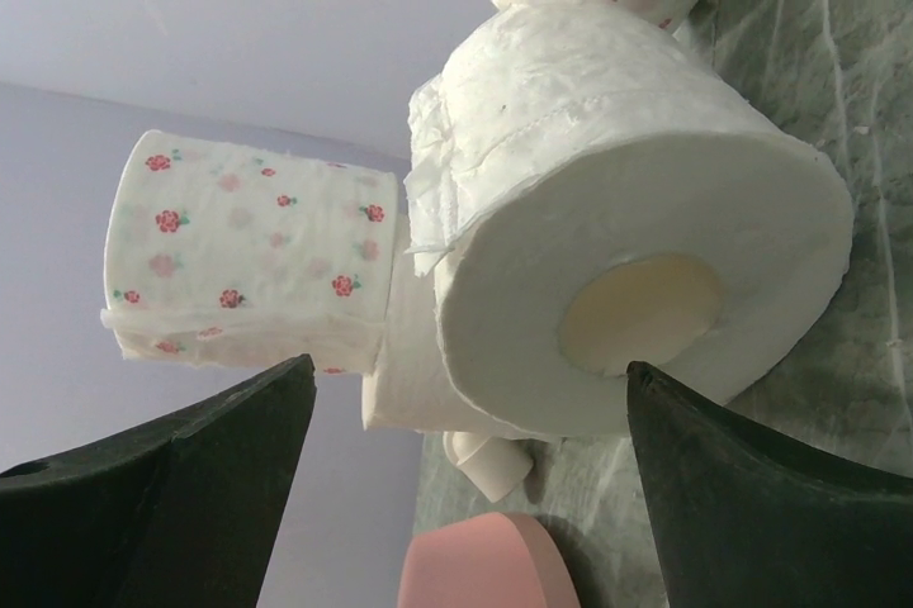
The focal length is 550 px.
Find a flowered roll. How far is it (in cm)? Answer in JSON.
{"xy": [251, 253], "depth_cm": 23.2}
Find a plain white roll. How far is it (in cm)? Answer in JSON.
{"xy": [638, 253], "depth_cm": 11.6}
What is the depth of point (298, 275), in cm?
23.7
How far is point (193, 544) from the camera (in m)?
0.090
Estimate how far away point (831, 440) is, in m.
0.137
